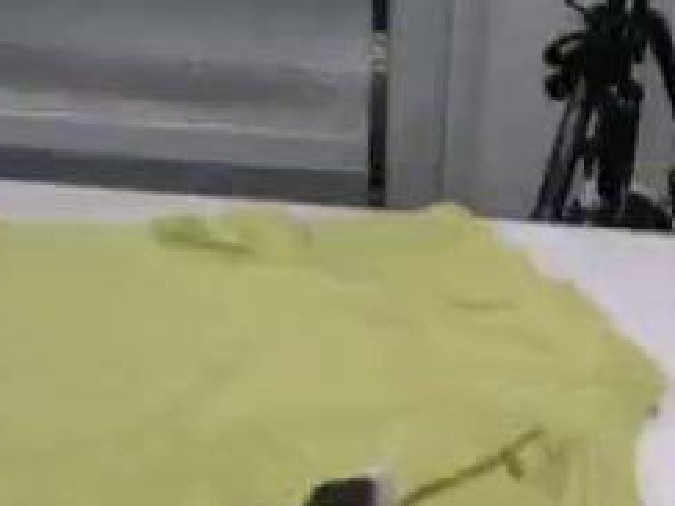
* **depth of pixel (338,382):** 36.4 cm.
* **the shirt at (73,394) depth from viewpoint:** 36.0 cm.
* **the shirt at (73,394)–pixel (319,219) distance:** 22.6 cm.
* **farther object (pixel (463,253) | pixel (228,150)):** Pixel (228,150).
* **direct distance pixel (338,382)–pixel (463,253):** 16.1 cm.
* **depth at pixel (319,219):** 55.8 cm.
